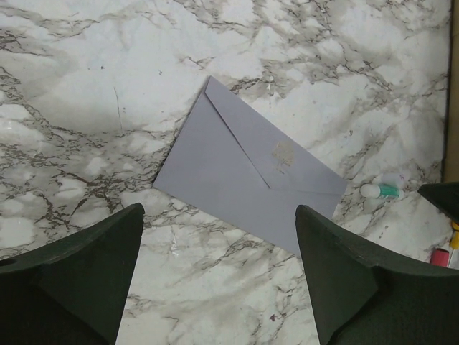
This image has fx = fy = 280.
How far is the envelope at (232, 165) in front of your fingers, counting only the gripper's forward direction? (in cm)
In the gripper's forward direction, the gap from the tips to the envelope at (232, 165) measures 10.2 cm.

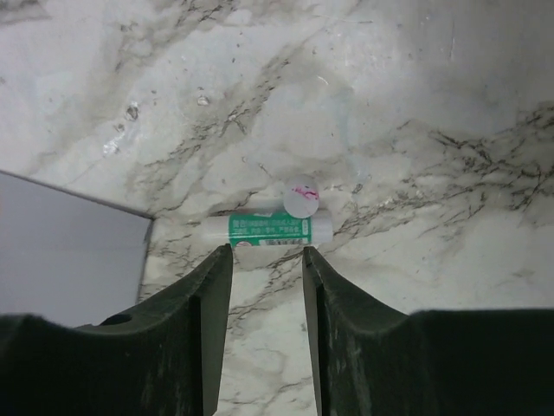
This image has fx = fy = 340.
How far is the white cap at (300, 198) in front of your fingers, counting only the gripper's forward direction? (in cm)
In the gripper's forward direction, the gap from the tips to the white cap at (300, 198) measures 4.4 cm.

